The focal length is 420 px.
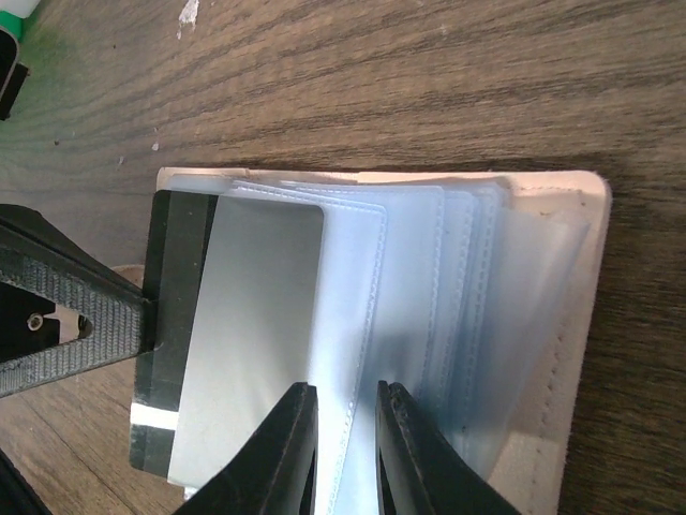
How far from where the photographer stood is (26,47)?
31.2cm

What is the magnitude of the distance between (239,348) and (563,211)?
0.283 ft

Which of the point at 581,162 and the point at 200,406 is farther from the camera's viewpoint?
the point at 200,406

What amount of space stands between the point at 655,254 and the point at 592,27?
0.05m

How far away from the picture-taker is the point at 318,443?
0.11 m

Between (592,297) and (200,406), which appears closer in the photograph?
(592,297)

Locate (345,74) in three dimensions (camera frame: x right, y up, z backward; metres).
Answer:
(0.001, 0.052, -0.120)

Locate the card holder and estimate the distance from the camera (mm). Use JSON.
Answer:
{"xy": [584, 322], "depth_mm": 76}

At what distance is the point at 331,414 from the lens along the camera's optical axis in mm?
105

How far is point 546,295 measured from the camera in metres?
0.08

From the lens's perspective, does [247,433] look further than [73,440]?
No

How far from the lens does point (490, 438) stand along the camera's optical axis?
0.276ft

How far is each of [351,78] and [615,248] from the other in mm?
80

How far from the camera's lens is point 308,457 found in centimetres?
8.1

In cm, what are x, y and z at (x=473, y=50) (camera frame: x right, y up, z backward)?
(3.1, 4.8, -9.6)

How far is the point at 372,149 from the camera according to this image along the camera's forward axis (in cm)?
11.2

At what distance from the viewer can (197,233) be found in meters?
0.12

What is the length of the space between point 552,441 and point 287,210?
0.08 meters
